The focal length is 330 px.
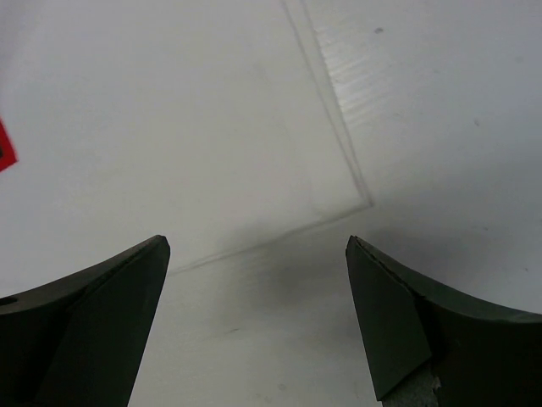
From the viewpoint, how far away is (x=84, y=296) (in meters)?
0.083

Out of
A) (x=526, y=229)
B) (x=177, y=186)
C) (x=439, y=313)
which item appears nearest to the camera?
(x=439, y=313)

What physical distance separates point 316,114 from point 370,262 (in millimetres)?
109

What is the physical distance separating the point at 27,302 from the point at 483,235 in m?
0.209

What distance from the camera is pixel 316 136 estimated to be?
198 mm

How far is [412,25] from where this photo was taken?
0.179 metres

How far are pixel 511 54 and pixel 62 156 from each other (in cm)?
28.9

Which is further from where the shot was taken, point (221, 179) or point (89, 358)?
point (221, 179)

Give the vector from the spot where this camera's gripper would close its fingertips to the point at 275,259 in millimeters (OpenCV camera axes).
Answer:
(9, 16, 66)

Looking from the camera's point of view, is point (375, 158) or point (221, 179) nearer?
point (375, 158)

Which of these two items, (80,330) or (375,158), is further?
(375,158)

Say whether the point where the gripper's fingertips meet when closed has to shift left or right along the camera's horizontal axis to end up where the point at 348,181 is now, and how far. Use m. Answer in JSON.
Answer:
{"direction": "right", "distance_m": 0.052}

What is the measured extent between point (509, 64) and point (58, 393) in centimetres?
23.2

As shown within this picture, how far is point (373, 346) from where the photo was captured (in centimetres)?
11.4

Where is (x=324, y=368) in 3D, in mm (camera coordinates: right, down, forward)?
(36, 106, 219)

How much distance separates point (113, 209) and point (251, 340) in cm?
13.4

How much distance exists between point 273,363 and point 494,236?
15.9 centimetres

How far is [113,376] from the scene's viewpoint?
99mm

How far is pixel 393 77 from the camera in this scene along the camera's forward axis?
18.4 centimetres

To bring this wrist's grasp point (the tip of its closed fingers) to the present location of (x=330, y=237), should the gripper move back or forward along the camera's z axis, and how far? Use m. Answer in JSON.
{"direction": "forward", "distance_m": 0.056}

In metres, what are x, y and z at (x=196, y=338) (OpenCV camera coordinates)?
(-0.054, 0.094, 0.238)

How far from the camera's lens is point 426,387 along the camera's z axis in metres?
0.076

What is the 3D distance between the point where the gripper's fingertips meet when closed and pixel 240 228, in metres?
0.069

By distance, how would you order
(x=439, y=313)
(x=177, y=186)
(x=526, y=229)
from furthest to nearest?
(x=177, y=186) → (x=526, y=229) → (x=439, y=313)

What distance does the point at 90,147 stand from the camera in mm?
232

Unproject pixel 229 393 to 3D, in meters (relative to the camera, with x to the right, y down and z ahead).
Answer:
(-0.031, 0.134, 0.239)

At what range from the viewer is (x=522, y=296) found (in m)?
0.187
